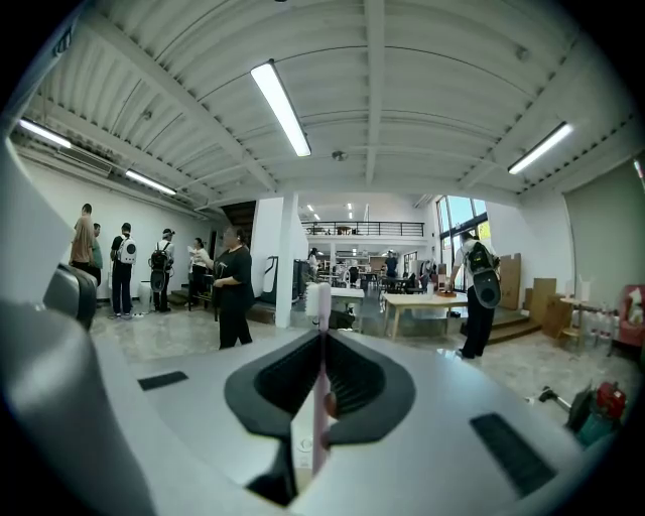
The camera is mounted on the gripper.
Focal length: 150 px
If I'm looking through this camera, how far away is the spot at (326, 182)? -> 2.05 meters.
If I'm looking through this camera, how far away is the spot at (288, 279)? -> 2.15 meters.
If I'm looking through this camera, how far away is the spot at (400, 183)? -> 1.83 meters.
